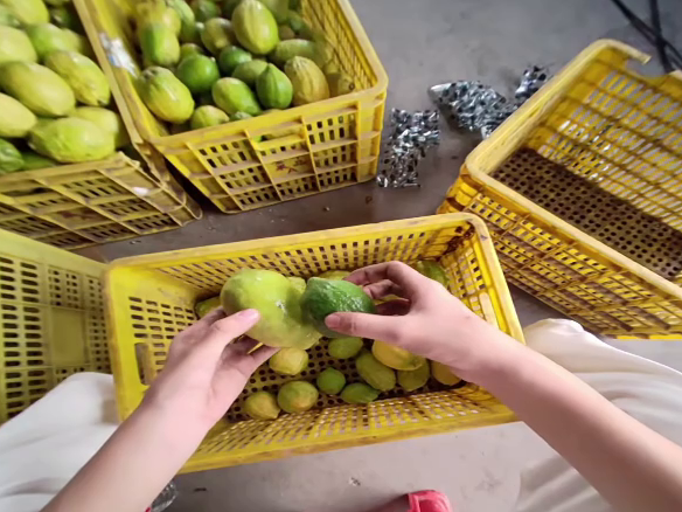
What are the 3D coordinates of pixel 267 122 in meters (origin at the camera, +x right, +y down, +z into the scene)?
(-0.099, -0.233, 0.574)

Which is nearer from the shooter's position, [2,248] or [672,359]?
[2,248]

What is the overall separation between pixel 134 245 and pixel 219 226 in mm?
184

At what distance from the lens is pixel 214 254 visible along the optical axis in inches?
18.97

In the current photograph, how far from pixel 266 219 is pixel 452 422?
601mm

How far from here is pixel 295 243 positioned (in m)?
0.484

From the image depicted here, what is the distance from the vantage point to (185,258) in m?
0.482

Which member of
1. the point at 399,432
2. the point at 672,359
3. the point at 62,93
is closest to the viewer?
the point at 399,432

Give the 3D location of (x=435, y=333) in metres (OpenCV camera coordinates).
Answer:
(0.054, 0.058, 0.197)

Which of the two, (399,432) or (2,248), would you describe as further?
(2,248)

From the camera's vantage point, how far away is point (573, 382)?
17.6 cm

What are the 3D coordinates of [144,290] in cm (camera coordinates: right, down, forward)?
(-28.6, 6.9, 54.2)

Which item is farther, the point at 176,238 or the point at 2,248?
the point at 176,238

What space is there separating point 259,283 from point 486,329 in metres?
0.165

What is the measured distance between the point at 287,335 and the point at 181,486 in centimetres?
64.4

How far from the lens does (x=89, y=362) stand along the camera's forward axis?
0.612 meters

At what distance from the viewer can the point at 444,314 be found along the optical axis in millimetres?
208

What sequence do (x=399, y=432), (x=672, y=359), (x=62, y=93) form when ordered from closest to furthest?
(x=399, y=432)
(x=62, y=93)
(x=672, y=359)

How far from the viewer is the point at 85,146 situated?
529 millimetres

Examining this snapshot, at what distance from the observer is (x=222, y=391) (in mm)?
254

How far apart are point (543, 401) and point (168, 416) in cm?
23.2

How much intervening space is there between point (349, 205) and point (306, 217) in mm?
91

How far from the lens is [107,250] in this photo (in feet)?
2.627
